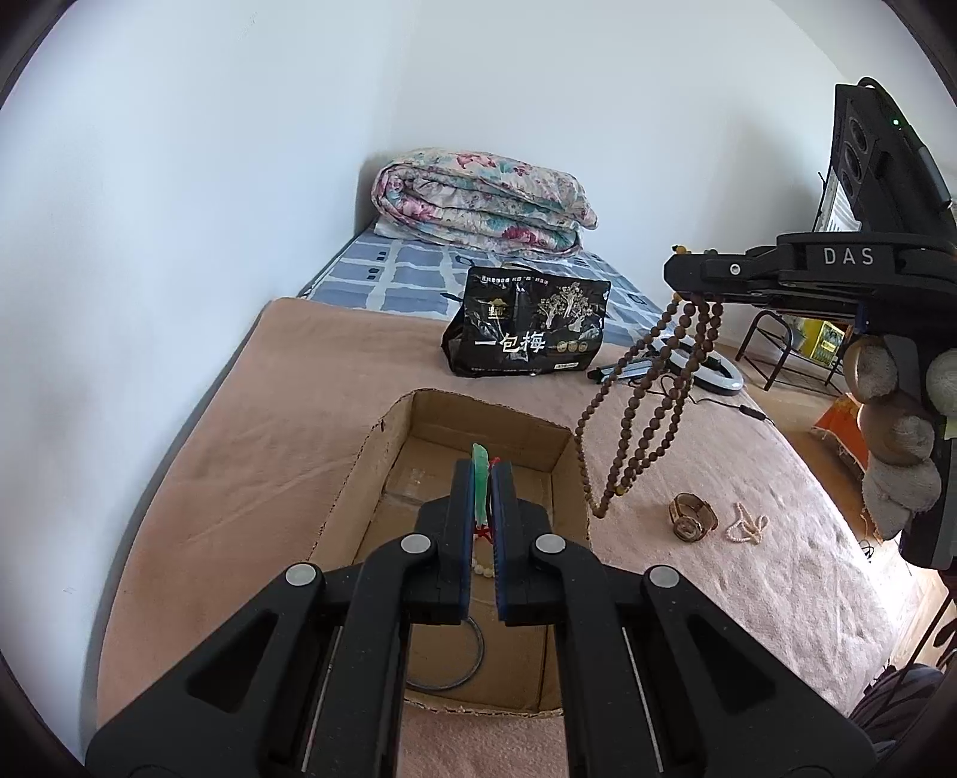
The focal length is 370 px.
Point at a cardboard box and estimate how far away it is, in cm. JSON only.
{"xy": [407, 460], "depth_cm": 33.9}
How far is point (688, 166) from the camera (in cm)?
142.2
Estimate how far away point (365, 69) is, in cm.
64.0
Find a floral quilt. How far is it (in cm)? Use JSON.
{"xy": [453, 198], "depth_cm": 105.1}
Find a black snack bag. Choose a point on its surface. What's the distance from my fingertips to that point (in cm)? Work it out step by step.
Where the fingertips would meet: at (478, 473), depth ~ 13.1 cm
Black snack bag: at (520, 319), depth ~ 49.2 cm
Ahead = object depth - fingertip depth = 49.2 - 13.1 = 36.1 cm
Right of the fingertips ~ 5.5 cm
Down from the fingertips ~ -11.2 cm
Distance = sqrt(ahead**2 + right**2 + down**2) = sqrt(36.1**2 + 5.5**2 + (-11.2)**2) = 38.2 cm
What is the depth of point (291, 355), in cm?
44.3
